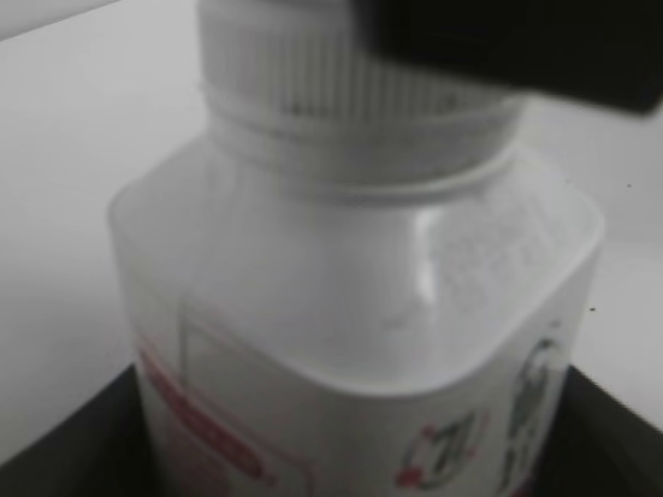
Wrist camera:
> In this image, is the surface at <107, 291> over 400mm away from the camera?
no
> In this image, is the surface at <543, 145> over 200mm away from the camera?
yes
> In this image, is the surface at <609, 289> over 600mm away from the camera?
no
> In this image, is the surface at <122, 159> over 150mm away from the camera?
yes
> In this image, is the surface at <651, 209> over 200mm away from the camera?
yes
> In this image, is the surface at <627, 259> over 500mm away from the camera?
no
